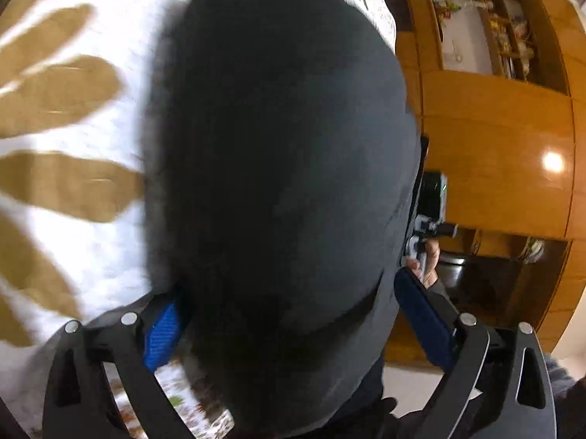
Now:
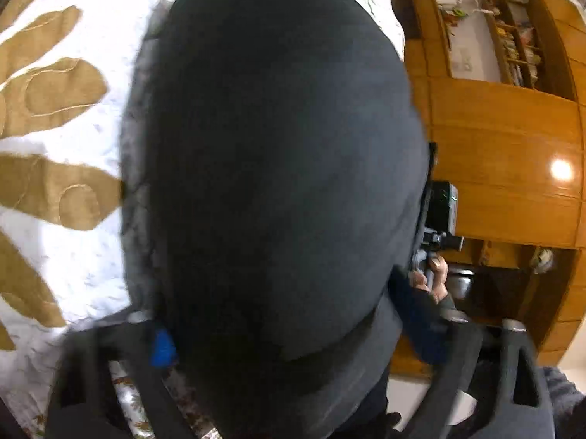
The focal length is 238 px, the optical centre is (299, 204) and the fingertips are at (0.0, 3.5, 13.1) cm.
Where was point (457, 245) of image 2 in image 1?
[450, 233]
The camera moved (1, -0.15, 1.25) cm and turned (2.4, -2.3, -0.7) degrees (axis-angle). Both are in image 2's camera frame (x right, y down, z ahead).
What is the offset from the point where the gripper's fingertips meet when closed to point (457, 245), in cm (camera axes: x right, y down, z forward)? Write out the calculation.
Match in image 1: (450, 233)
Lens distortion: too large to triangulate
Depth ~ 27.9 cm
Right of the camera ~ 22.4 cm
Down from the camera ~ 5.8 cm
Offset = (right, down, depth) - fingertips = (22.4, 5.8, 27.9) - (0.0, 3.5, 13.1) = (22.4, 2.3, 14.8) cm
Between the fingers? no
